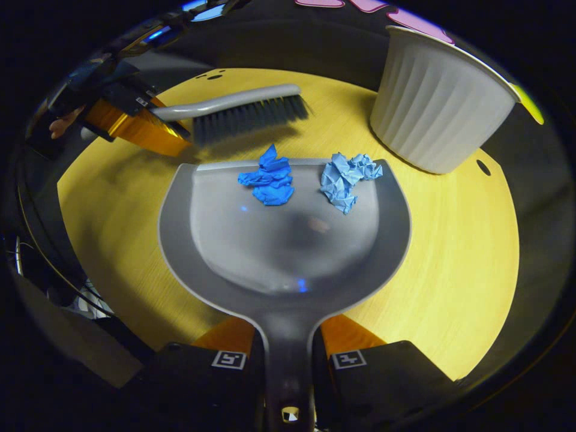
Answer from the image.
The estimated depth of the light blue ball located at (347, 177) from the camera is 17cm.
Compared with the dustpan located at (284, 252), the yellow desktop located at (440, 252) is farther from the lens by 4cm.
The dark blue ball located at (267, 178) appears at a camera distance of 18cm.
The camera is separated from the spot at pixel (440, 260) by 20cm.
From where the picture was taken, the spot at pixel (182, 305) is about 17cm away.
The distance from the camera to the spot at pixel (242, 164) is 18cm.
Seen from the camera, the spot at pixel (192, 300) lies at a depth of 18cm.
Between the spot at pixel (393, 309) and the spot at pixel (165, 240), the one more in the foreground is the spot at pixel (165, 240).
